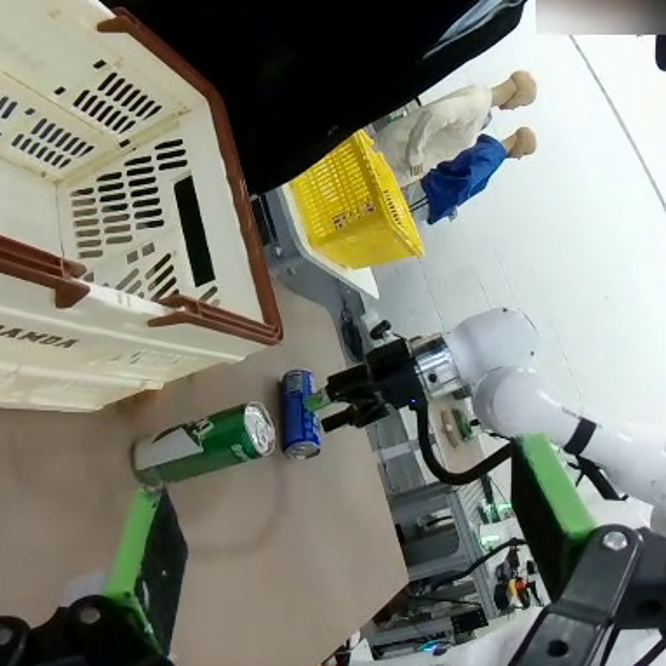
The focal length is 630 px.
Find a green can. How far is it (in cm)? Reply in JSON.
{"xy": [204, 446], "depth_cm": 54.9}
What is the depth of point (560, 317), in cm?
419.5
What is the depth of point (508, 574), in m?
2.652
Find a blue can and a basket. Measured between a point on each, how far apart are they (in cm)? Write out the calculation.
Blue can: at (301, 416), depth ≈ 90.1 cm
Basket: at (16, 265), depth ≈ 25.1 cm
Offset across the image ≈ 23.8 cm
Depth offset = 90.1 − 25.1 = 65.0 cm
Straight-line distance = √(offset across the image² + depth offset²) = √(23.8² + 65.0²) = 69.2 cm
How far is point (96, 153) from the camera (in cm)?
59.8
